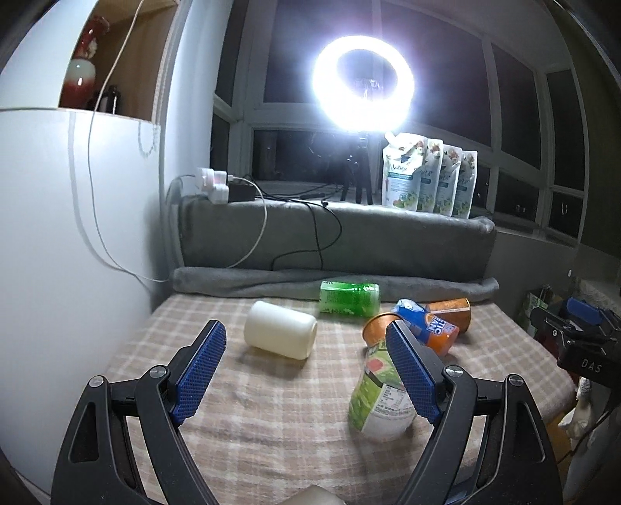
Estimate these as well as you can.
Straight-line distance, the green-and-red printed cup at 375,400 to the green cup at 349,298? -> It comes to 25.1 centimetres.
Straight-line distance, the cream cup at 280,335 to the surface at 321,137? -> It comes to 111.2 centimetres.
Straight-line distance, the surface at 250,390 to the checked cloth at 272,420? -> It comes to 5.2 centimetres.
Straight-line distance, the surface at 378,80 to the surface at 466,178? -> It comes to 38.4 centimetres.
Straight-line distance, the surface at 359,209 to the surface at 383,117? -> It comes to 25.8 centimetres.
